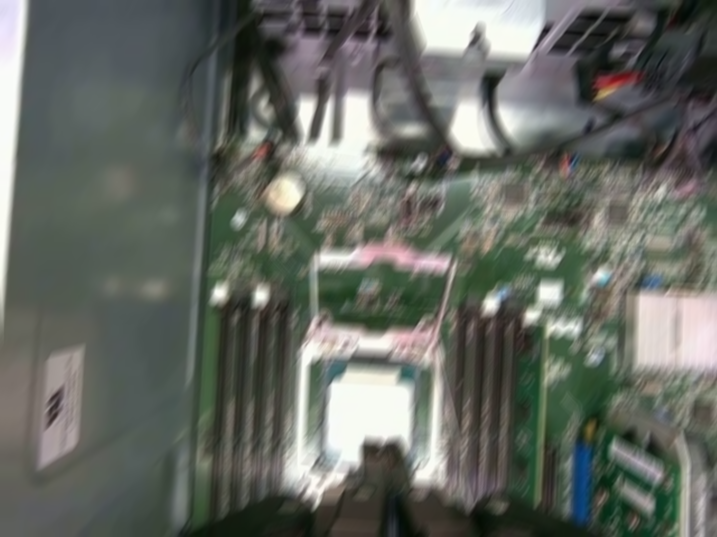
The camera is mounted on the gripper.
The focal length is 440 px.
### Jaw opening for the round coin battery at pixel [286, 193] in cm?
2.0

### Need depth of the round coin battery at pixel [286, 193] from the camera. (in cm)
23.2

